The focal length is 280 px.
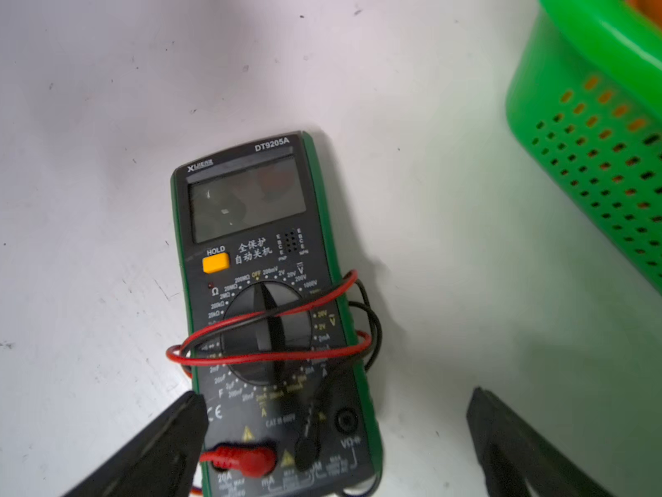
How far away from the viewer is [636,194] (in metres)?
0.121

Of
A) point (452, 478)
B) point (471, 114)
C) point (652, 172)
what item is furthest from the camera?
point (471, 114)

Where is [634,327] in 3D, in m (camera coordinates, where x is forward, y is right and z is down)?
(0.151, 0.168, 0.041)

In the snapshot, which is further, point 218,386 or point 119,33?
point 119,33

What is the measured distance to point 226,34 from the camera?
0.695ft

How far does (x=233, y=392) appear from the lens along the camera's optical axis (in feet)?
0.418

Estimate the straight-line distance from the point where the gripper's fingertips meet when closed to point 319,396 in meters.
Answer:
0.028

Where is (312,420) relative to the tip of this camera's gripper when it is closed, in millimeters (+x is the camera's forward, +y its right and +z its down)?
(20, -10, 16)

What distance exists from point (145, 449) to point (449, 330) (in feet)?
0.472

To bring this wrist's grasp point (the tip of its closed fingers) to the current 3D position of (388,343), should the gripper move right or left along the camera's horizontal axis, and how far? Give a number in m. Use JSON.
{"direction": "right", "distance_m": 0.031}

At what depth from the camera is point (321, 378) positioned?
0.411 ft

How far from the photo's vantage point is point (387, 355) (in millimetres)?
158

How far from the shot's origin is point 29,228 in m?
0.191

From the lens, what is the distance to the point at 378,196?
6.97 inches

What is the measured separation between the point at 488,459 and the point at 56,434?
0.224m

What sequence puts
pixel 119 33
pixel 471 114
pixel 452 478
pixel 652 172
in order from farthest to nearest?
pixel 119 33 → pixel 471 114 → pixel 452 478 → pixel 652 172

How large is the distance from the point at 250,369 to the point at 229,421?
0.86 inches

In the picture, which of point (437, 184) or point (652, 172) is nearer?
point (652, 172)

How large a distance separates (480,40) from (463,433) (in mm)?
236

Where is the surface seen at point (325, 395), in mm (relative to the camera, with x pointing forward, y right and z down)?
(122, -2, 60)

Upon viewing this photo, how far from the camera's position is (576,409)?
146 millimetres

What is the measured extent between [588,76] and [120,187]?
0.859 feet

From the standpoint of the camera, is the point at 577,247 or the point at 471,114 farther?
the point at 471,114

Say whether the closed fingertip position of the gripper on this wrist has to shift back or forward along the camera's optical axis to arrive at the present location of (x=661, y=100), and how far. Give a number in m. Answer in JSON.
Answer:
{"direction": "back", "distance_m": 0.017}

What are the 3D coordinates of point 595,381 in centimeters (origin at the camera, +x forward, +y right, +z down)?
(14.7, 14.2, 6.6)

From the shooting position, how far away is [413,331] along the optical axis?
0.523 ft

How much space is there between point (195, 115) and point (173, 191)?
7.0 cm
